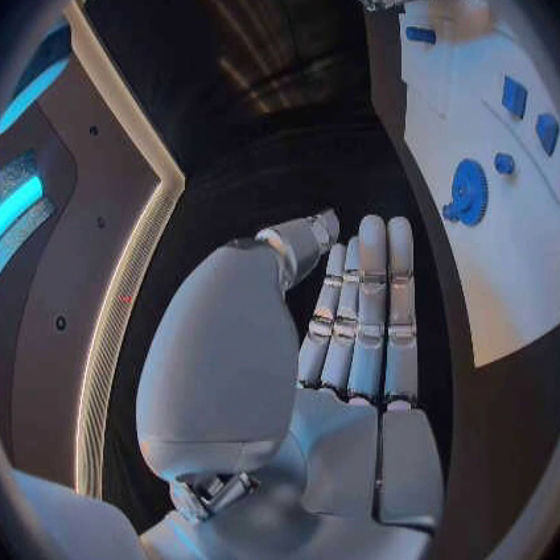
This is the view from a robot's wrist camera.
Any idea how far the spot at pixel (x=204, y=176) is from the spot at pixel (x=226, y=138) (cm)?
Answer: Roughly 34.7 centimeters.
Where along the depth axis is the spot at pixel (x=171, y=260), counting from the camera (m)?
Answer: Roughly 1.071 meters from the viewpoint.
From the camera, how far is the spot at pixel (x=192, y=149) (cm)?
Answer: Around 145.8 centimeters.
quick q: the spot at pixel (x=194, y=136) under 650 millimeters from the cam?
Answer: nope
